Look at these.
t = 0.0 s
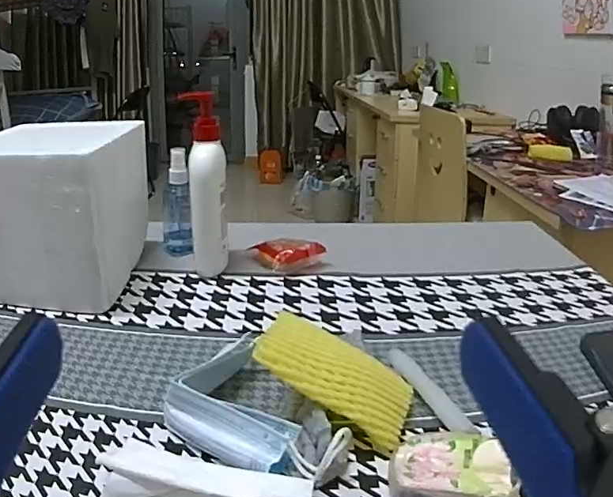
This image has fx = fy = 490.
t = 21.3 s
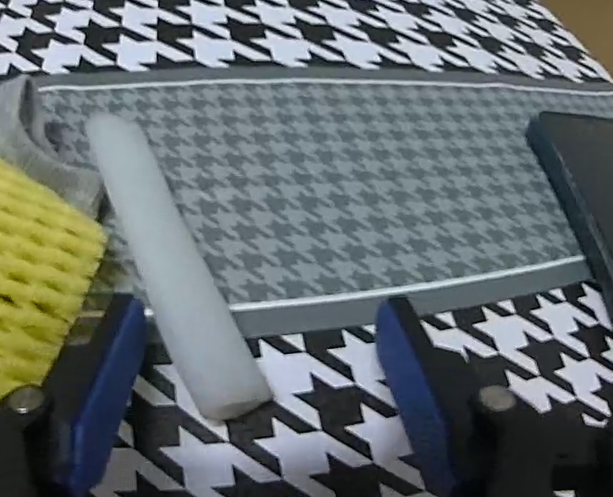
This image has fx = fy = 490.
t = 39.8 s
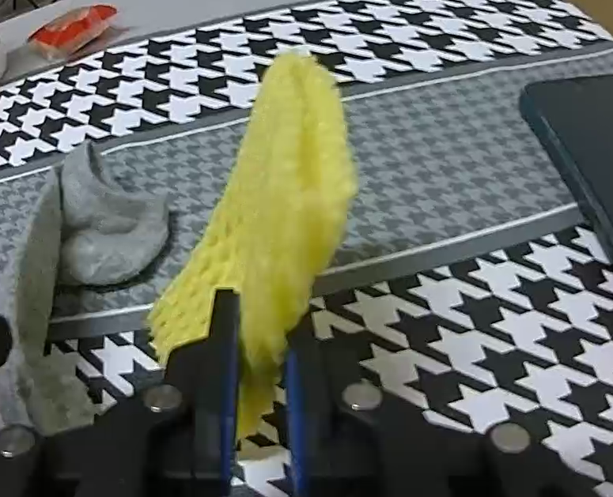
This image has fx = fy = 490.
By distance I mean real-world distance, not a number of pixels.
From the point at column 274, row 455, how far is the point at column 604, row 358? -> 11.8 centimeters
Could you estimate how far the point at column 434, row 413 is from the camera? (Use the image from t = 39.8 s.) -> 14.8 centimeters
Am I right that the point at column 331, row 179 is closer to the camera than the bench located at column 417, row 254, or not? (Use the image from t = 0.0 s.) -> no
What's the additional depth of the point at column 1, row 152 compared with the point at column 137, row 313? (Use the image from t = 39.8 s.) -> 8.0 centimeters
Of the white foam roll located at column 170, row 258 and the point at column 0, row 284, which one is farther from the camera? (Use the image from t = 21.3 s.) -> the white foam roll located at column 170, row 258
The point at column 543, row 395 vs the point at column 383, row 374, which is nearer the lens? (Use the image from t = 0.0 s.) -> the point at column 543, row 395
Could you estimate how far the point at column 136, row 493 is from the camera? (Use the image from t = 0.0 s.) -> 24.4 centimeters
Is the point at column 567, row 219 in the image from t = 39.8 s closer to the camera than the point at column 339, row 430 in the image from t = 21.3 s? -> no
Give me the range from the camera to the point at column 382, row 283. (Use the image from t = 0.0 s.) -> 53.1 centimeters
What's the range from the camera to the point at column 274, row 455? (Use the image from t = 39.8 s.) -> 14.6 centimeters
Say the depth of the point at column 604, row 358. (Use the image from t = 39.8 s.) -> 14.8 centimeters
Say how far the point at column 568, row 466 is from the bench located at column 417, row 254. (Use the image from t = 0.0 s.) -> 54.4 centimeters
